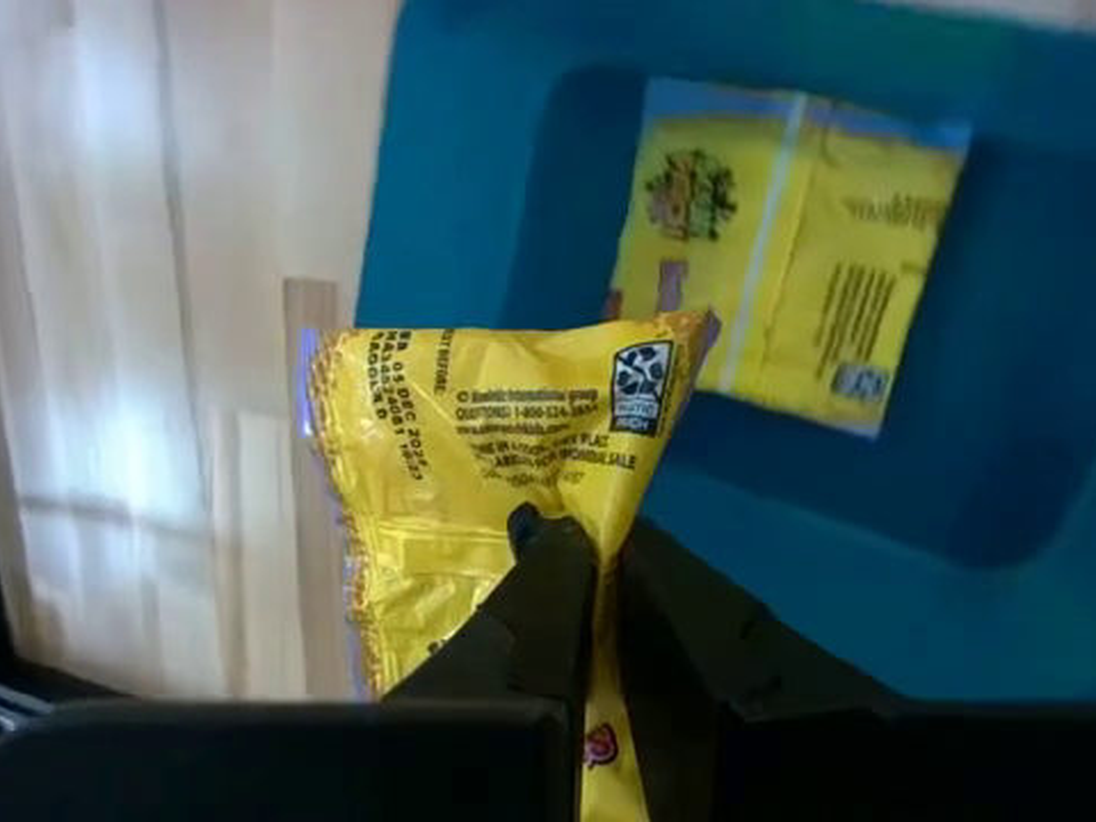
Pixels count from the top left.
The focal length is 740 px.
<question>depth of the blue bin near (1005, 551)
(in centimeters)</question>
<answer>about 19.6 centimeters</answer>
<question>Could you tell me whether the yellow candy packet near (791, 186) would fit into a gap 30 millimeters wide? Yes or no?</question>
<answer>no</answer>
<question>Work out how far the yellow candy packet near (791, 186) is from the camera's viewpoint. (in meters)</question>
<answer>about 0.183 meters</answer>
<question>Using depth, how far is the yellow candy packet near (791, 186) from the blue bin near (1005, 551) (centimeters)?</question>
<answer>about 11.3 centimeters</answer>
